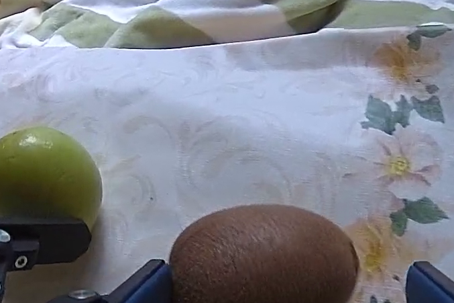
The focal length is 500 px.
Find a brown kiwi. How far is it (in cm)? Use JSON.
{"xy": [259, 276], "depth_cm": 12.2}
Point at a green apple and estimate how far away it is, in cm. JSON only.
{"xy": [35, 172], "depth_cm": 16.7}
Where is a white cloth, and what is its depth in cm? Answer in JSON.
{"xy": [188, 134], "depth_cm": 22.4}
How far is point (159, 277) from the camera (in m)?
0.122
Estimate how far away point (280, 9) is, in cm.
48.7
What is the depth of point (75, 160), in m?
0.176
